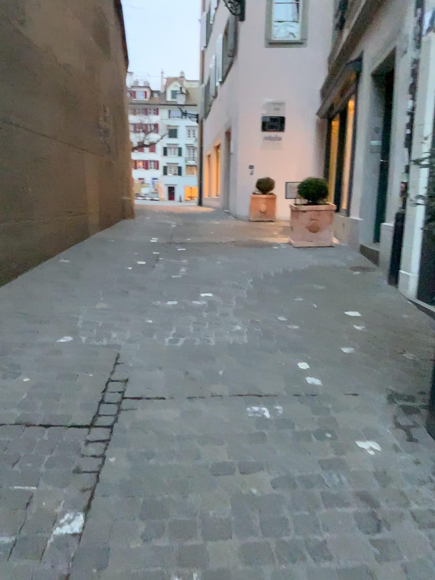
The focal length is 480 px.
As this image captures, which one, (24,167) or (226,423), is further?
(24,167)

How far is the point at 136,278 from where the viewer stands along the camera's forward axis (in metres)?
4.78

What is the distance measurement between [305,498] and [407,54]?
370 cm

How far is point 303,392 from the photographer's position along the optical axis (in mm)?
2521

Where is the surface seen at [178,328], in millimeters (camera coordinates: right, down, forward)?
(-267, 319, 3428)

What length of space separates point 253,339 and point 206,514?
1638 mm

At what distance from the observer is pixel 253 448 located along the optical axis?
2025 millimetres

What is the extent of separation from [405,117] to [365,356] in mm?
2238

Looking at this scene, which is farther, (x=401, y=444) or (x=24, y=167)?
(x=24, y=167)

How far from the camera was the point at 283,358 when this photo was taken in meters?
2.95

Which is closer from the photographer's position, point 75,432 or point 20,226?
point 75,432

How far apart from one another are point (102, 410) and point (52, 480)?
53 centimetres

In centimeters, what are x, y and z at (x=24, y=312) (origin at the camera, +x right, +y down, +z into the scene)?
(-144, 22, 363)

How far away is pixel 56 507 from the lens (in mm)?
1697

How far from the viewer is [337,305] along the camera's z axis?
397 cm

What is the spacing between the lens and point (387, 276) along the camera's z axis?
14.6 feet

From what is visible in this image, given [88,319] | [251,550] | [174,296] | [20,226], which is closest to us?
[251,550]

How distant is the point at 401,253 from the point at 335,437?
8.46ft

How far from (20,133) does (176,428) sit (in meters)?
3.64

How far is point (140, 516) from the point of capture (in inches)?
65.6

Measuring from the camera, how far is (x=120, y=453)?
2.01m

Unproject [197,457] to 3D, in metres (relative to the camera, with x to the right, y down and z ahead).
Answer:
(-0.08, 0.71, 1.97)

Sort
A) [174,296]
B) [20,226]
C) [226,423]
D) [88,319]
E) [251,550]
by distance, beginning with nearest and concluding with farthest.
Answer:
[251,550] < [226,423] < [88,319] < [174,296] < [20,226]
